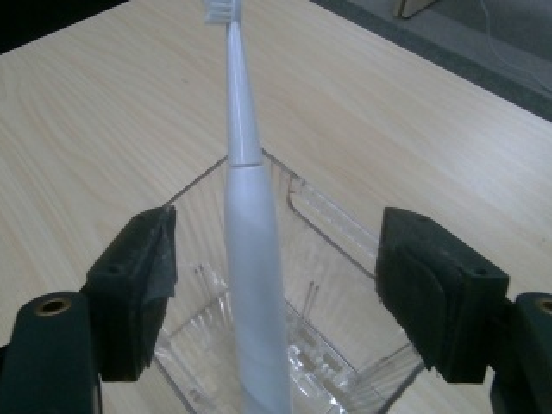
Q1. How far do you reckon the toothbrush handle at pixel <254, 285> is from point <330, 95> (centimetres)? No need to be exact.
A1. 27

Q2. Of the two, the toothbrush handle at pixel <254, 285> and point <463, 159>, which is closest to the camera?
A2. toothbrush handle at pixel <254, 285>

Q3. Less than 62 centimeters between the lens and point <449, 100>?
A3. Yes.

Q4. Which of point <21, 85> and point <425, 283> is at the greater distance from the camera?
A4. point <21, 85>

